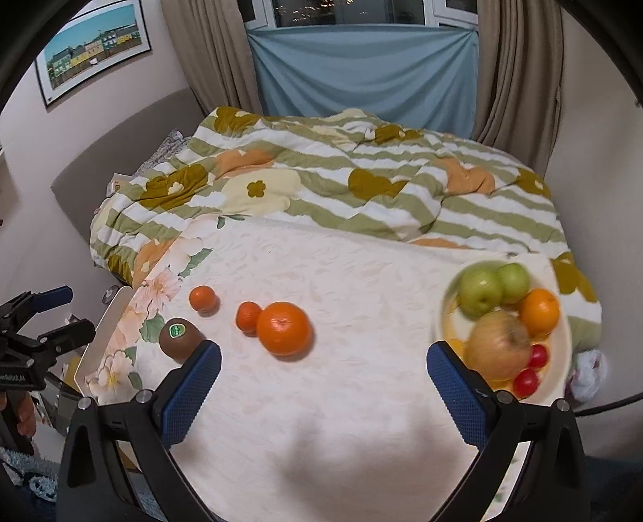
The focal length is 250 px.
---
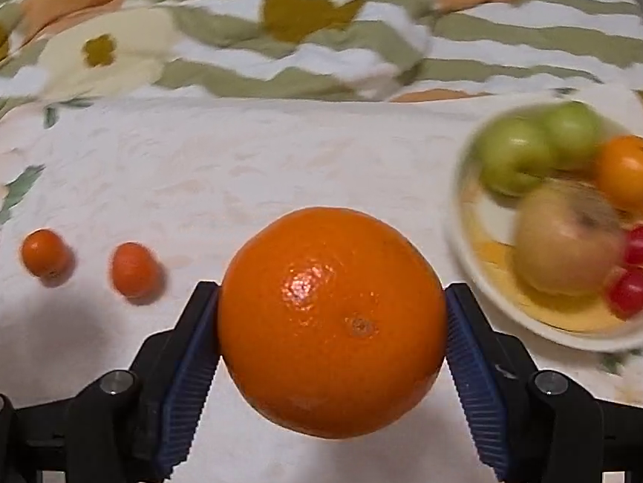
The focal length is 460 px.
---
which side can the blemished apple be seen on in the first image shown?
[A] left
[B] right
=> [B]
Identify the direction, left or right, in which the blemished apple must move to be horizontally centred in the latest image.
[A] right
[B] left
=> [B]
